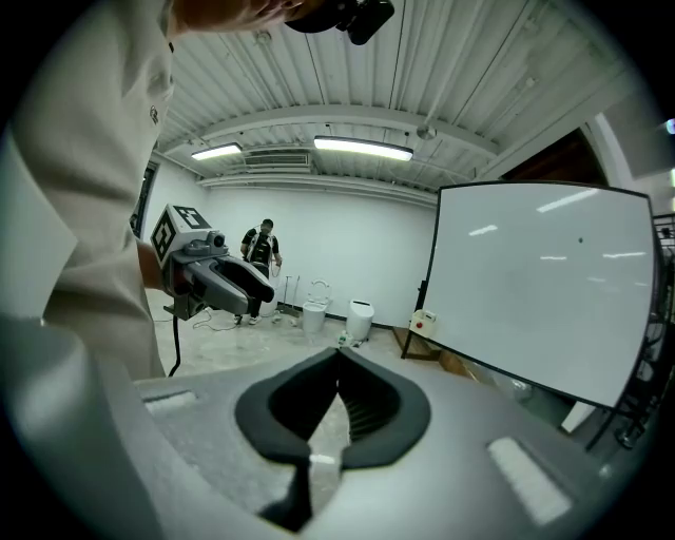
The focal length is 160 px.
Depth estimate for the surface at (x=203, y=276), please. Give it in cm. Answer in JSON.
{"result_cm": 16.1}

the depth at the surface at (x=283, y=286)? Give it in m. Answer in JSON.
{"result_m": 3.101}

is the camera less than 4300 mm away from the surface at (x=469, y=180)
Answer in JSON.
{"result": true}

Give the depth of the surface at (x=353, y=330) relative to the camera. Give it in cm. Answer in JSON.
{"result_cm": 233.5}

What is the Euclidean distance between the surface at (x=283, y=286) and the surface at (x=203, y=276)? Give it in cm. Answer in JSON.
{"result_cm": 311.5}

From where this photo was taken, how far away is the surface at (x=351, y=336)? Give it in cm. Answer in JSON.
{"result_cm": 229.6}

